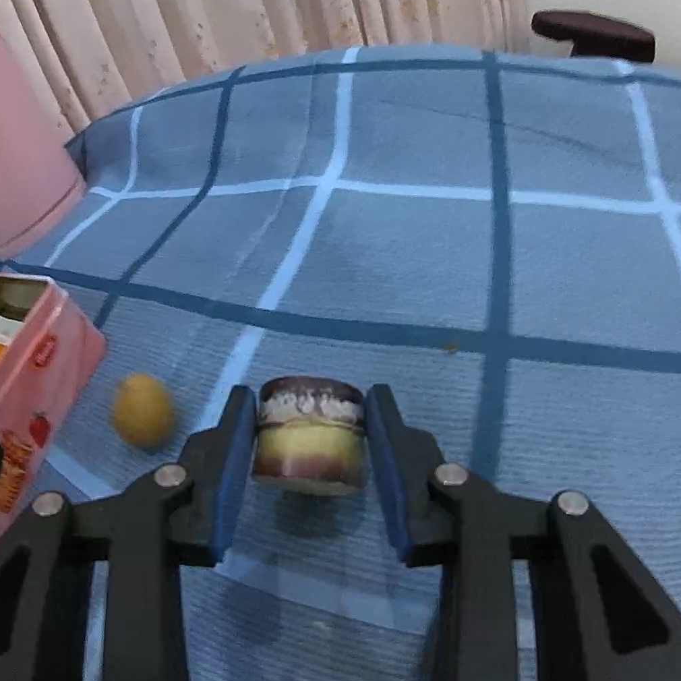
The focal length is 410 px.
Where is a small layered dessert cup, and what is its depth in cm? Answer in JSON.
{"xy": [310, 436], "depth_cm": 10.5}
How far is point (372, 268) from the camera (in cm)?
19.6
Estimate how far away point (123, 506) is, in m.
0.07
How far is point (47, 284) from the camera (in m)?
0.18
